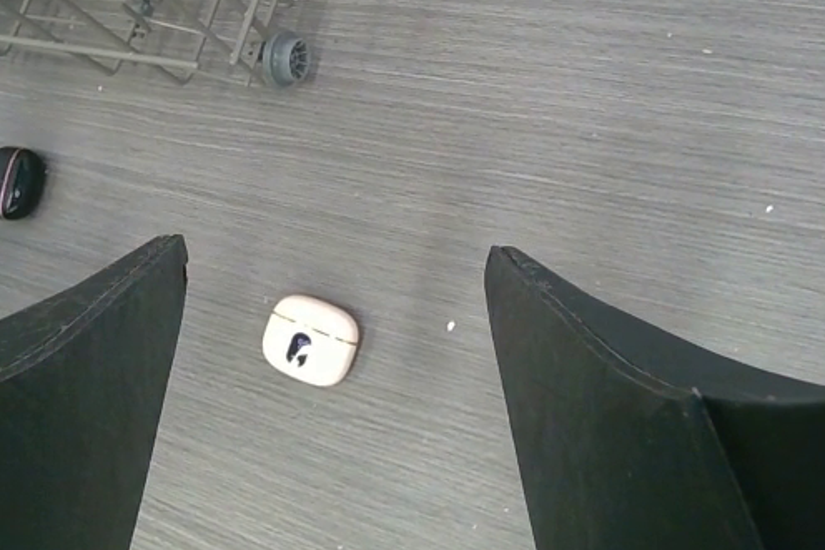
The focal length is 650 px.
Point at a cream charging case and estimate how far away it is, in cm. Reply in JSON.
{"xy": [311, 336], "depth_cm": 35.9}
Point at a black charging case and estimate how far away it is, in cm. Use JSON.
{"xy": [15, 170], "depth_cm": 45.4}
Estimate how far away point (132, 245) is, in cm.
43.6
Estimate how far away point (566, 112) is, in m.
0.368
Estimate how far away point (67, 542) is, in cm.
8.9
